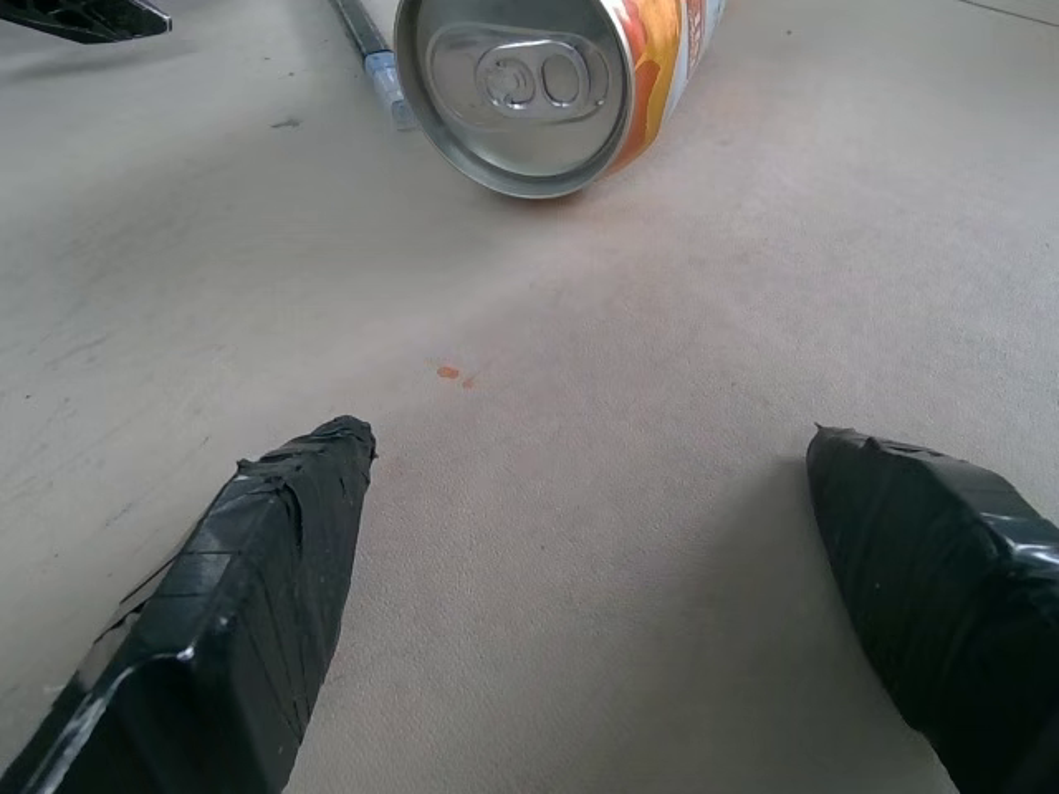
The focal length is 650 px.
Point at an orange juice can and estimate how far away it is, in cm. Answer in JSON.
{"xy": [541, 95], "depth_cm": 12.5}
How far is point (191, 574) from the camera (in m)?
0.060
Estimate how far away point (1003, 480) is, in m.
0.070
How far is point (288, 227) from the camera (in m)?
0.156
